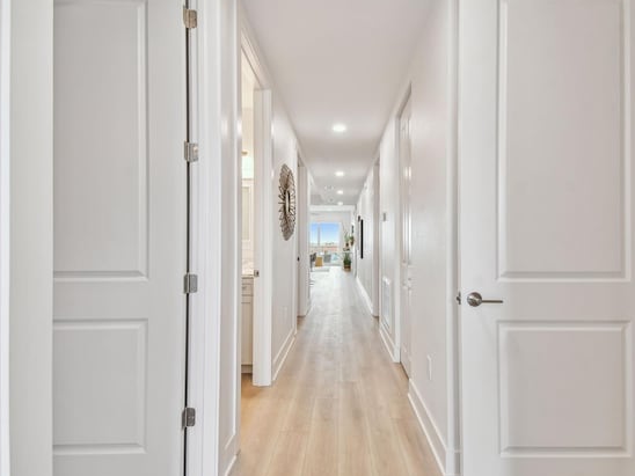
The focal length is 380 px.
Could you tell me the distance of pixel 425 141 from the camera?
2271 millimetres

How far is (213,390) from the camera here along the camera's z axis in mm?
1698

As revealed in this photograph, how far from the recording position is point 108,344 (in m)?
1.62

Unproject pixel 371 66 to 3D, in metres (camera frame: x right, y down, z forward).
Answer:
(0.41, -1.30, 2.86)

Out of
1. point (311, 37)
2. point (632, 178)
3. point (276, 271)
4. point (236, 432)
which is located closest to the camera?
point (632, 178)

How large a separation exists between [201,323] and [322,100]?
2.58 m

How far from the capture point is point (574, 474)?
1.52m

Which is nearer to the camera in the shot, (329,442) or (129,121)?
(129,121)

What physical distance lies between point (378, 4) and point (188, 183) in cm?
148

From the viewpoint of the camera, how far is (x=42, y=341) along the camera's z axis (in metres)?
0.82

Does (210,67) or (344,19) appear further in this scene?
(344,19)

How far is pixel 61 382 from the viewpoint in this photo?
1.62 meters

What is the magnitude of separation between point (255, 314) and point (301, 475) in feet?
4.56

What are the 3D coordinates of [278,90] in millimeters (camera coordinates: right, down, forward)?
(-341, -1311, 3389)

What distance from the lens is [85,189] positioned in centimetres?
164

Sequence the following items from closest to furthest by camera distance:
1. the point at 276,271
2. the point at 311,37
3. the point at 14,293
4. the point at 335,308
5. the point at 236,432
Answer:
the point at 14,293 → the point at 236,432 → the point at 311,37 → the point at 276,271 → the point at 335,308

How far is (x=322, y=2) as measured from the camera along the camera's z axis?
2131mm

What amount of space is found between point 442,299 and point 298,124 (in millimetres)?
3034

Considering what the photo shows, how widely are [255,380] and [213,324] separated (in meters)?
1.58

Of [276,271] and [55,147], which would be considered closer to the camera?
[55,147]

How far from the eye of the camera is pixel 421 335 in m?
2.40

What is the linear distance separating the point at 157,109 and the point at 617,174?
1.93 metres

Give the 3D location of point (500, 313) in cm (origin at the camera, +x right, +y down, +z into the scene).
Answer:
(76, 31, 154)
